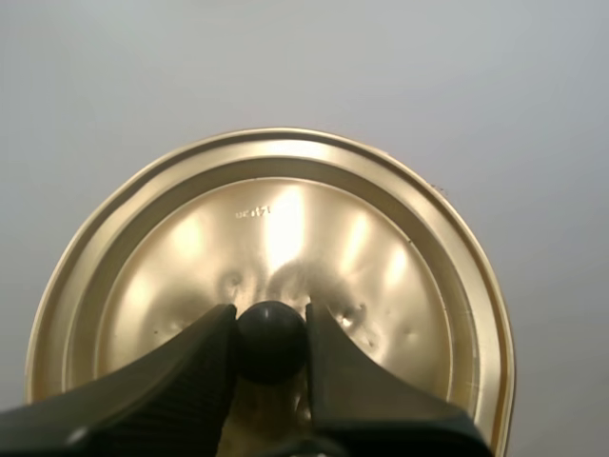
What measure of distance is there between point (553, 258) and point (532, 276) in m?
0.021

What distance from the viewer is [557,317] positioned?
0.263m

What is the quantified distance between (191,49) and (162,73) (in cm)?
3.1

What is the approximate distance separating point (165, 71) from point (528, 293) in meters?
0.323

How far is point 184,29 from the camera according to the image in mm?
299

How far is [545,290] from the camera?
266 millimetres

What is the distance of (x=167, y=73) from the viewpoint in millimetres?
291

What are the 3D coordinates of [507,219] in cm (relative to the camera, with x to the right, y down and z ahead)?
(14.5, -0.6, 27.2)

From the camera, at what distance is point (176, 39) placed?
0.298m

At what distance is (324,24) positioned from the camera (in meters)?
0.302

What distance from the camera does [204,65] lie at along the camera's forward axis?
29.3 centimetres

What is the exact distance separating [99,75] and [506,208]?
0.331 metres

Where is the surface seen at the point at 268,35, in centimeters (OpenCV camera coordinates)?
(-3.5, -15.6, 30.0)

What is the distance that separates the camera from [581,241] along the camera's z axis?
10.67 inches

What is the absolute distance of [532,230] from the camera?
272mm

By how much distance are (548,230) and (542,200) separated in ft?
0.076

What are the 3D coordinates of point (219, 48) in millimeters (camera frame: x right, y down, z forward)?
(-74, -145, 297)
